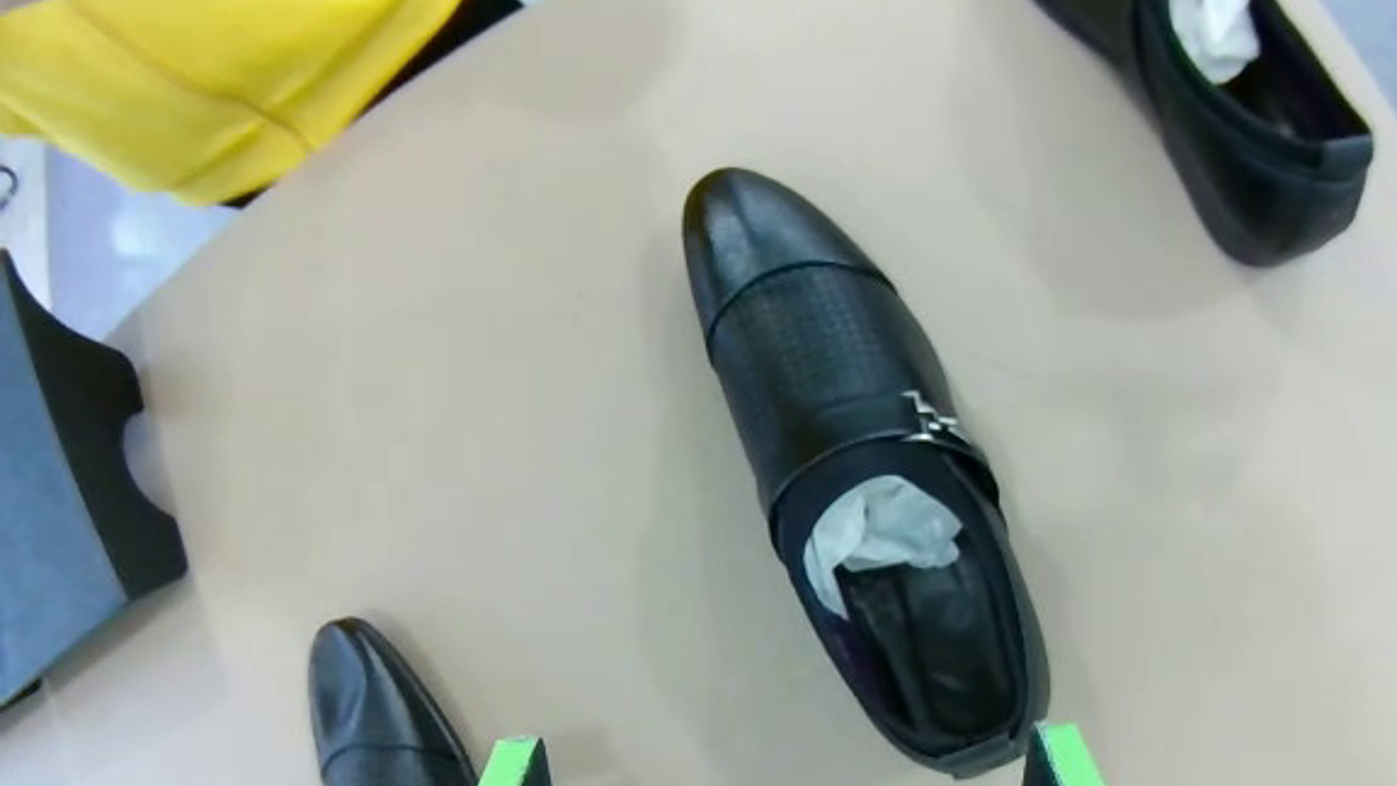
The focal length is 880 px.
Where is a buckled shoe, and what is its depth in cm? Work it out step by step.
Position in the image: (837, 357)
Edge pixels: (761, 501), (968, 431)
Apparent size = √((968 − 761)² + (501 − 431)²) = 219 px
Actual size ≈ 7.8 cm
Distance = focal length × actual size ÷ apparent size = 880 × 7.8 ÷ 219 = 31.3 cm
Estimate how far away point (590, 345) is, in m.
0.415
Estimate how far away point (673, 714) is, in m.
0.401
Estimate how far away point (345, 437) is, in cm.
44.2
